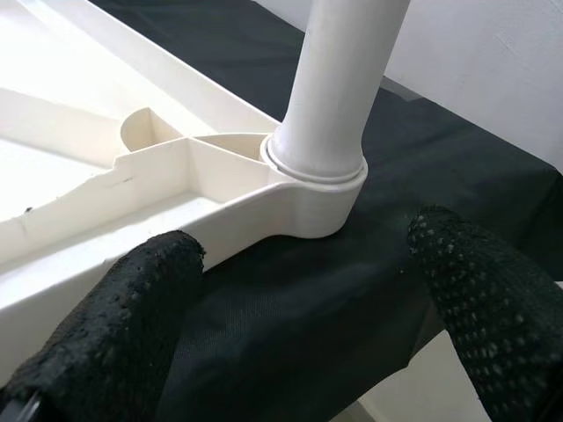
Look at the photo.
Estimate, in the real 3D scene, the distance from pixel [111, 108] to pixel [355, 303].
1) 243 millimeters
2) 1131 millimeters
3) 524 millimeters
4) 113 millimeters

1)

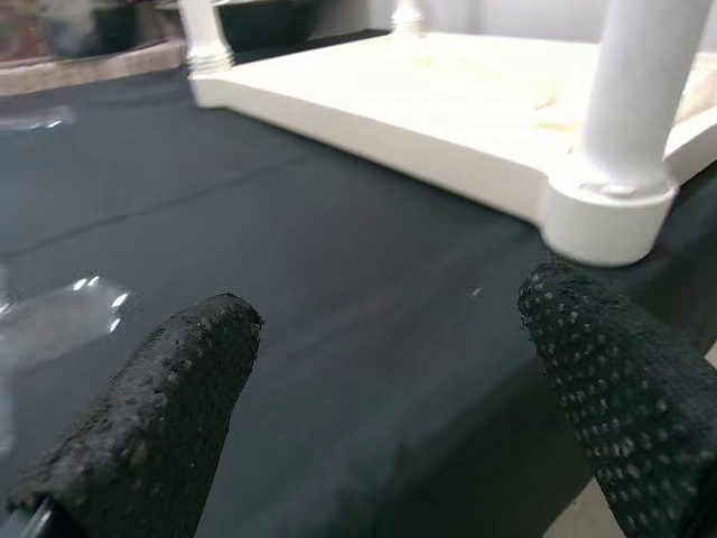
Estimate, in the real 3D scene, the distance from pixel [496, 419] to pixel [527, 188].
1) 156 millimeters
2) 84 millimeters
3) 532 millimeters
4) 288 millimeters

1)

